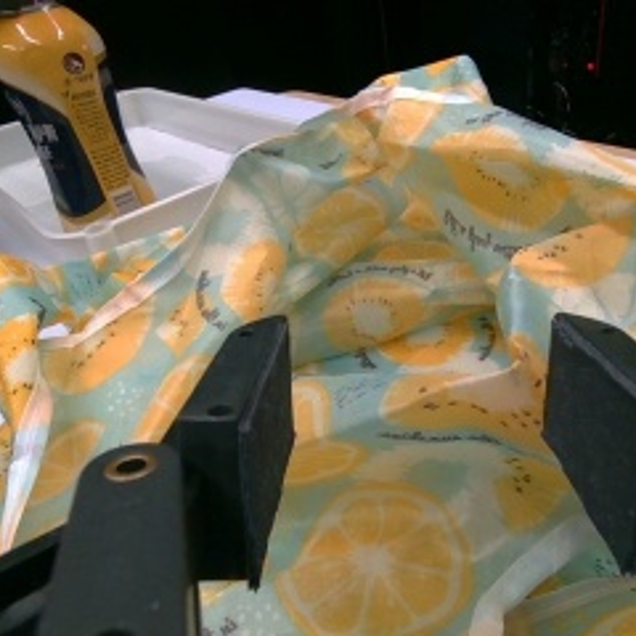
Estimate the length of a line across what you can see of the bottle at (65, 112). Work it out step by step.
Actual size ~ 5.3 cm
Opposite edges: (24, 126), (114, 96)
Apparent size = sqrt((114 - 24)**2 + (126 - 96)**2) = 95 px
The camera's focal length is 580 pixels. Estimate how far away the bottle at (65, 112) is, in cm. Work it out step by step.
Depth = focal length * actual size / apparent size = 580 * 5.3 / 95 = 32.4 cm
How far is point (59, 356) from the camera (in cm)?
19.9
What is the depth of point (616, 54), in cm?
182.0
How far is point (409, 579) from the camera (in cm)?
14.1
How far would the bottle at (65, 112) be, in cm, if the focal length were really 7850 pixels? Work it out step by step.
Depth = focal length * actual size / apparent size = 7850 * 5.3 / 95 = 437.9 cm
